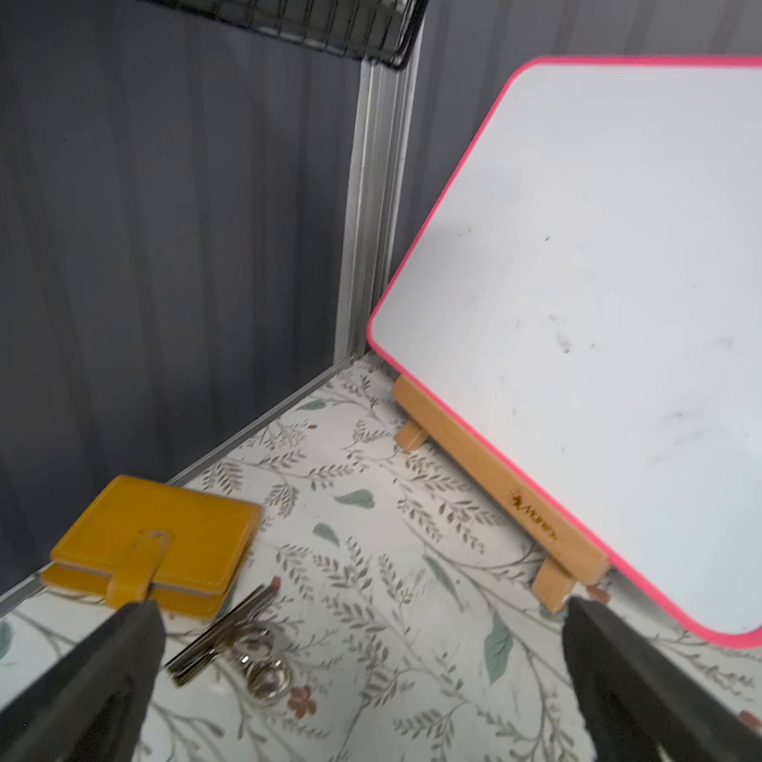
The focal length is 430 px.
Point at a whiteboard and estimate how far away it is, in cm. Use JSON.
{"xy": [671, 329], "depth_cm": 25.4}
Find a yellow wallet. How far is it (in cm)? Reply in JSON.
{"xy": [157, 546], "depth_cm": 25.8}
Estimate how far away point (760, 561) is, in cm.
20.7
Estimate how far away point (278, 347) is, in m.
0.438
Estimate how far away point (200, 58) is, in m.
0.268
